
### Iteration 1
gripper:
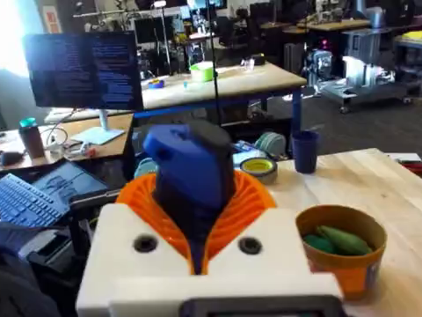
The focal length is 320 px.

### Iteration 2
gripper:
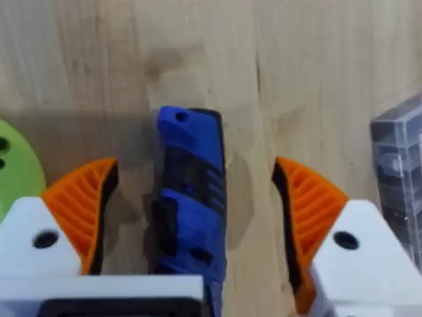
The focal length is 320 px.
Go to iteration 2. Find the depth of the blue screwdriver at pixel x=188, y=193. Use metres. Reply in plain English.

Looks like 0.19 m.

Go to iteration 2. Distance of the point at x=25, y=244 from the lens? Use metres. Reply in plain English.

0.13 m or so.

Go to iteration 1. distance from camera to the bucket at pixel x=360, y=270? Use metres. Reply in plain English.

0.51 m from the camera.

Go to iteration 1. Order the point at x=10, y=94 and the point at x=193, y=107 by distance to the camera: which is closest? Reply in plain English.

The point at x=193, y=107 is closest.

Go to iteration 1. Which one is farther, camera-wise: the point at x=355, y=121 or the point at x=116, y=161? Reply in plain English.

I think the point at x=355, y=121.

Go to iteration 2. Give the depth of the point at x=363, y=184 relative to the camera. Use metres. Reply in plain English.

Roughly 0.34 m from the viewpoint.

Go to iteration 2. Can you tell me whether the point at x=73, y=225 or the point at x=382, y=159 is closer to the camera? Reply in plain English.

The nearer one is the point at x=73, y=225.

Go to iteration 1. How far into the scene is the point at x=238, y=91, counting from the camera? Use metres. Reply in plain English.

About 2.34 m from the camera.

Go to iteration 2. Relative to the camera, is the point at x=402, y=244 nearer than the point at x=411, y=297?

Nope.

